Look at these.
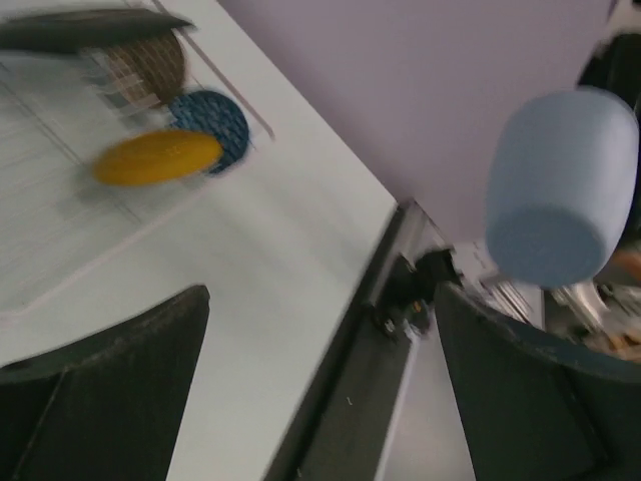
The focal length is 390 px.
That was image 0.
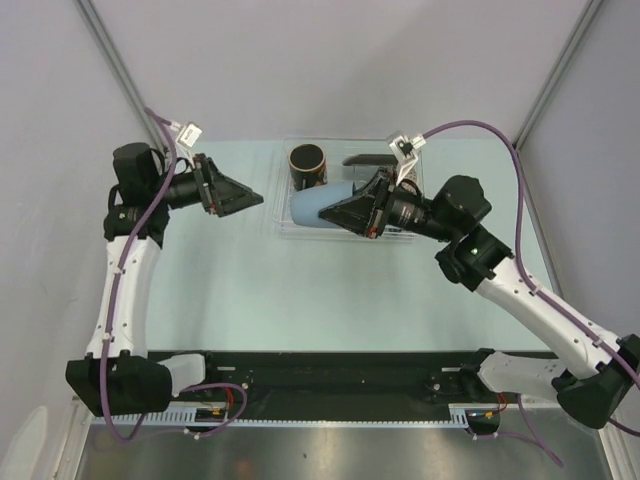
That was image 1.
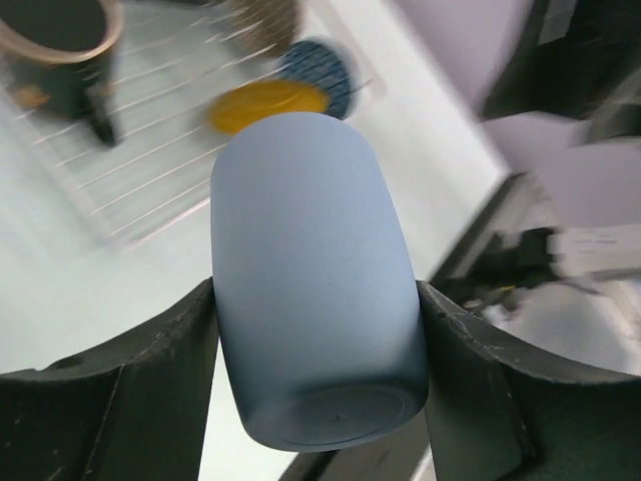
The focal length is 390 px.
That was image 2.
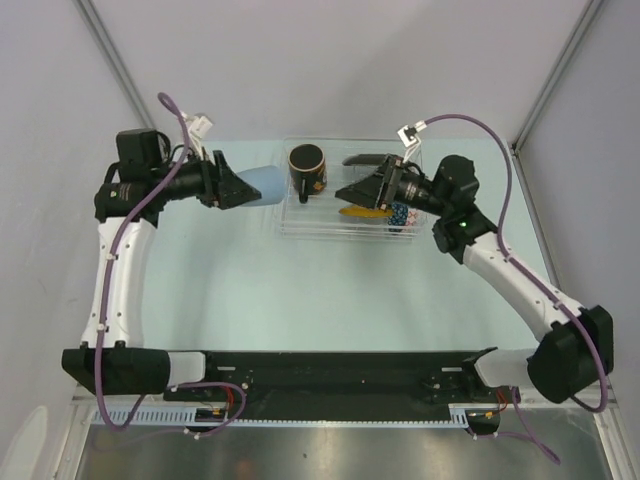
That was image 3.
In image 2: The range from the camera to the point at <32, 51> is 31.4 cm.
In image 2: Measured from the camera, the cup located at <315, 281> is 10.5 cm away.
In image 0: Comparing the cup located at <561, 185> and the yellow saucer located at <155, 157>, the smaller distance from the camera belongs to the cup.
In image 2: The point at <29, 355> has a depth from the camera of 36.1 cm.
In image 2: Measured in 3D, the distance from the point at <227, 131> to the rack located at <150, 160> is 10.0 cm.
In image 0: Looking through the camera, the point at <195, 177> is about 57.5 cm away.
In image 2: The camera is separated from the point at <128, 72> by 47.7 cm.
